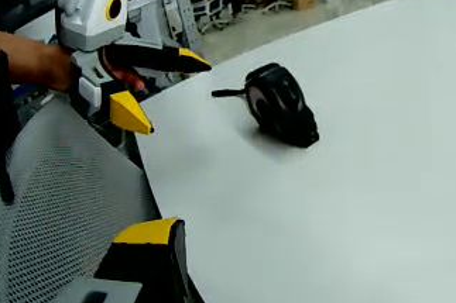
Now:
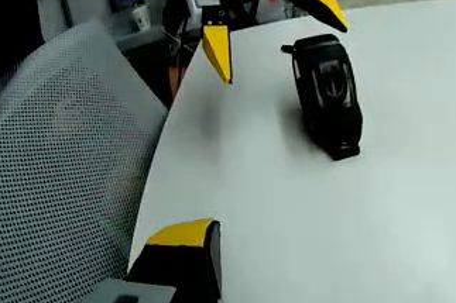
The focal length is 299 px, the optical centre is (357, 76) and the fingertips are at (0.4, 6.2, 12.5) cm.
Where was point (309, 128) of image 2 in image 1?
[276, 132]
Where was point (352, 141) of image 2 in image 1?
[313, 130]
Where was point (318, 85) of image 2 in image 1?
[279, 96]
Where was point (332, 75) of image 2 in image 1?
[288, 86]
